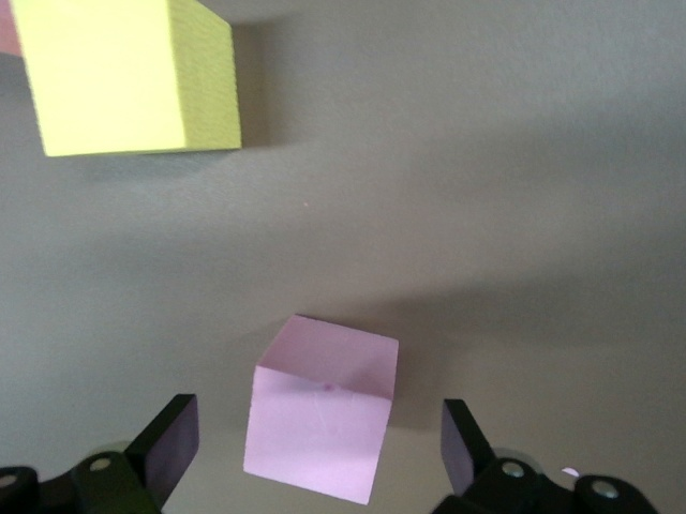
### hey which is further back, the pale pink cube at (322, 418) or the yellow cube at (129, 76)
the pale pink cube

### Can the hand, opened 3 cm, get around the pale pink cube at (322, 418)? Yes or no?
no

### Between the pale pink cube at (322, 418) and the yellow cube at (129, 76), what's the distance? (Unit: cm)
roughly 15.9 cm

